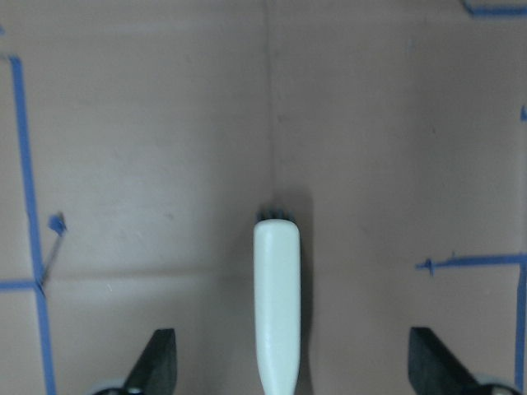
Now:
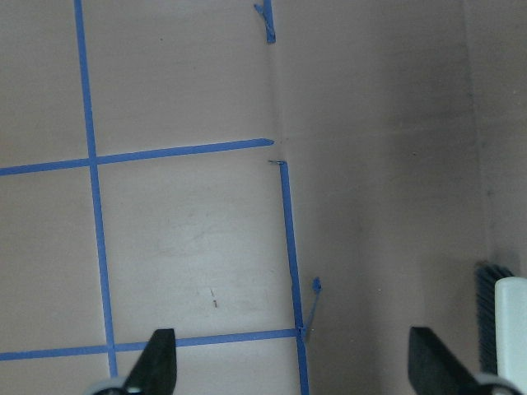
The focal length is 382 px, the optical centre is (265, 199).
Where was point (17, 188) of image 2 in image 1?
out of view
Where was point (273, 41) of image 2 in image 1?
out of view
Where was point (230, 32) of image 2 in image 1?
out of view
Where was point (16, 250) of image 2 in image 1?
out of view
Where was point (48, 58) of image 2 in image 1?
out of view
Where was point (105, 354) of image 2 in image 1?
out of view
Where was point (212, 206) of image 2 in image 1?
out of view
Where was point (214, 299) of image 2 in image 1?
out of view
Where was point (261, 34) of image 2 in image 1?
out of view
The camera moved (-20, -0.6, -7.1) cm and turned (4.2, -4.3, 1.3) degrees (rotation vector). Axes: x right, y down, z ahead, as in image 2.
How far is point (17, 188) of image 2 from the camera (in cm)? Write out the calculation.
Match in image 1: out of view, so can't triangulate
Depth by eye ≈ 49.1 cm
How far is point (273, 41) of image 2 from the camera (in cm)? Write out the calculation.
Match in image 1: out of view, so can't triangulate
Depth by eye ≈ 47.7 cm
